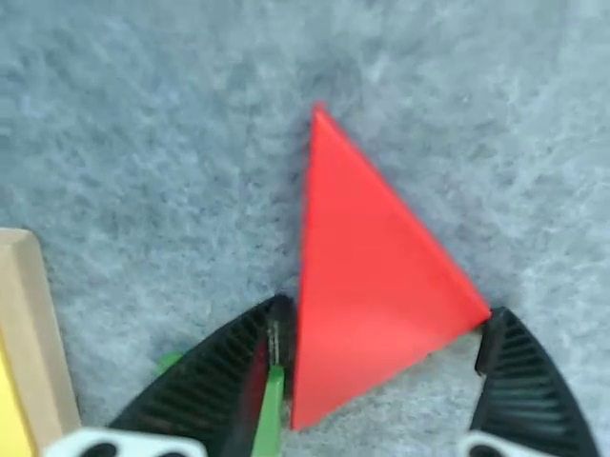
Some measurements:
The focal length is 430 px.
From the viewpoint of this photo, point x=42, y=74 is 0.092 m away.
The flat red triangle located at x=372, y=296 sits 0.104 m from the camera.
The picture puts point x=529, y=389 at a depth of 0.086 m.
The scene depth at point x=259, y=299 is 0.116 m.
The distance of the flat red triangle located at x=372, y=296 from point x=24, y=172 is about 0.088 m.
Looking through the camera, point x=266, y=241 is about 0.108 m away.
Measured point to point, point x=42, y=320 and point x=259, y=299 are 0.058 m apart.
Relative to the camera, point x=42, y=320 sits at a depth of 0.115 m.
